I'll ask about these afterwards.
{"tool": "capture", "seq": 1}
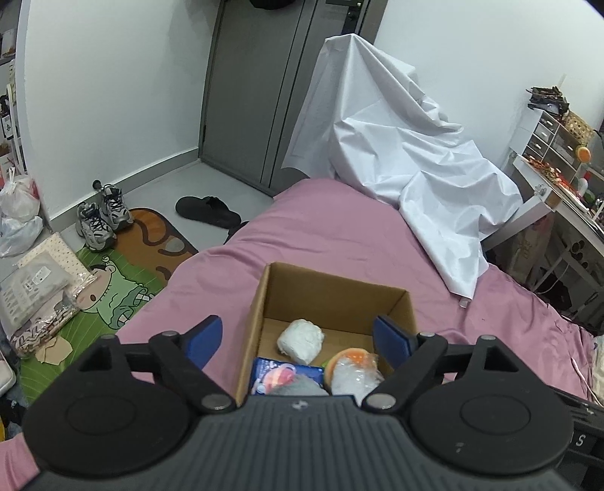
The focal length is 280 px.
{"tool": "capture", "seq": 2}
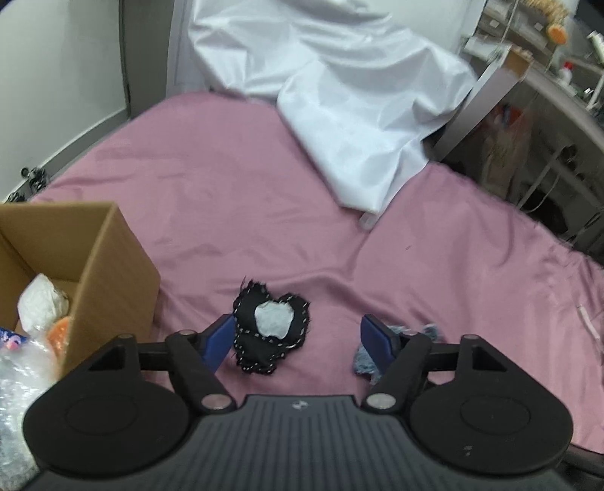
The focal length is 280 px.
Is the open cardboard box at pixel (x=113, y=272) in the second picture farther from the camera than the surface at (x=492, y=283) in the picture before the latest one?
No.
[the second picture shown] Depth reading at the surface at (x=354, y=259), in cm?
23.7 cm.
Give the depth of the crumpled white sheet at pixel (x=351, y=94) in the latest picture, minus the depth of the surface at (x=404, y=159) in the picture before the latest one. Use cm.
-22.0 cm.
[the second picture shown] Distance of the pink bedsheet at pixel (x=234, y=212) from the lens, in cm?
25.7 cm.
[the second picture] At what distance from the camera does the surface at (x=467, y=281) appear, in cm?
23.5 cm.
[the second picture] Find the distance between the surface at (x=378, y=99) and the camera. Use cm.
43.5 cm.
